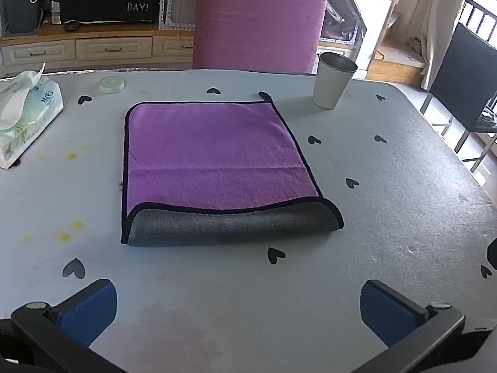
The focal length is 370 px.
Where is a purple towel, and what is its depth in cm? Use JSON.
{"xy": [199, 163], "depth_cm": 56.6}
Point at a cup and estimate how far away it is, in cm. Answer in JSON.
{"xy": [334, 73], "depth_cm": 68.5}
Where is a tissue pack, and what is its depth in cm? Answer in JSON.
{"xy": [4, 127], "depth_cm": 46.3}
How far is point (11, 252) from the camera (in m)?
0.40
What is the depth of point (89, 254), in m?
0.42
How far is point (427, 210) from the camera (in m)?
0.59
